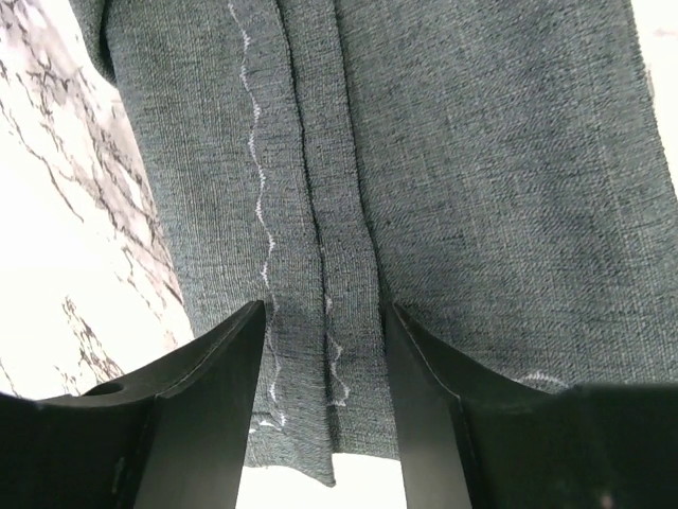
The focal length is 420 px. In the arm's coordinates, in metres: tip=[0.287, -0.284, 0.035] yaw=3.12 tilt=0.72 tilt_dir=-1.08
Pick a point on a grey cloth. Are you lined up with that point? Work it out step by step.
Grey cloth: at (452, 159)
Where the gripper would land if lowered vertically: (324, 311)
Error right in the image ≈ 0.041 m
Error up in the image ≈ 0.053 m
Image right, in the arm's axes = (cos(yaw), sin(yaw)) = (cos(3.12), sin(3.12)) = (-1.000, 0.022)
Image up, in the arm's axes = (-sin(yaw), cos(yaw)) = (-0.022, -1.000)
Move = error right × image right + error up × image up = 0.041 × (-1.000, 0.022) + 0.053 × (-0.022, -1.000) = (-0.042, -0.052) m
Goal = tip + move = (0.287, -0.284) + (-0.042, -0.052) = (0.245, -0.336) m
Distance to move = √((-0.042)² + (-0.052)²) = 0.067 m
Lined up (within 0.02 m)? 0.067 ≥ 0.02, so no
